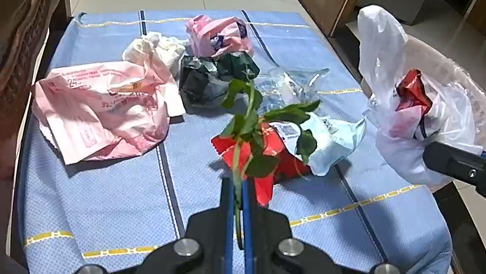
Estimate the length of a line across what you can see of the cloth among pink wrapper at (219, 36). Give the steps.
Actual size ≈ 7.1 cm
Edges: (189, 36), (248, 36)
Apparent size = 248 - 189 = 59 px
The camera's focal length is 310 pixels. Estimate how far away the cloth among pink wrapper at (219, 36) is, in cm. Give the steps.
Distance from the camera = focal length * actual size / apparent size = 310 * 7.1 / 59 = 37.3 cm
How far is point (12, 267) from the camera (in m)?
0.134
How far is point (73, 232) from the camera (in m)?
0.208
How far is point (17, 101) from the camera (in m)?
0.192
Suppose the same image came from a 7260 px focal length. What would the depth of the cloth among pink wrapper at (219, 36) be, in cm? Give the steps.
Distance from the camera = focal length * actual size / apparent size = 7260 * 7.1 / 59 = 873.7 cm
